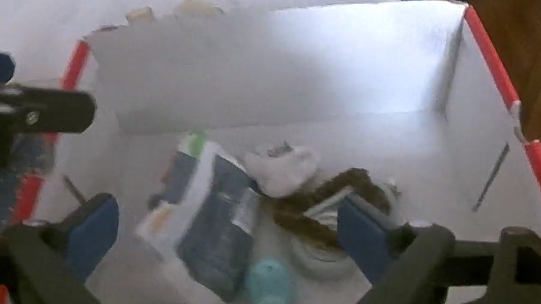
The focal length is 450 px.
What's the length of the vector from the teal toy located at (270, 288) to the dark blue pouch located at (215, 216) in cm?
Approx. 5.7 cm.

To grasp the white tooth-shaped plush located at (282, 163), what opening width is needed in cm?
Approx. 5.0 cm.

Between the white tooth-shaped plush located at (282, 163) and the box located at (501, 163), which is further from where the shot was taken?
The white tooth-shaped plush.

what's the real distance the box located at (501, 163) to the white tooth-shaped plush located at (282, 163)
Answer in cm.
Approx. 14.4 cm.

Compute the depth of the teal toy located at (270, 288) in camera coordinates. Answer in cm.
Approx. 25.0 cm.

